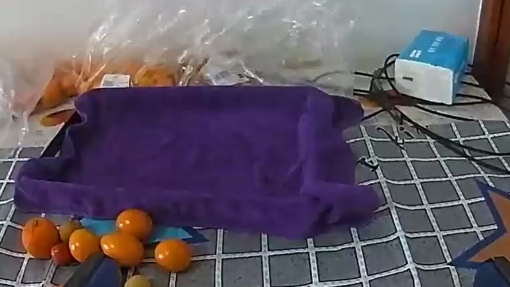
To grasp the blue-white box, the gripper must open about 0.099m.
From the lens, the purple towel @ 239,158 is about 0.476m away.
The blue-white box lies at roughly 0.557m from the camera.
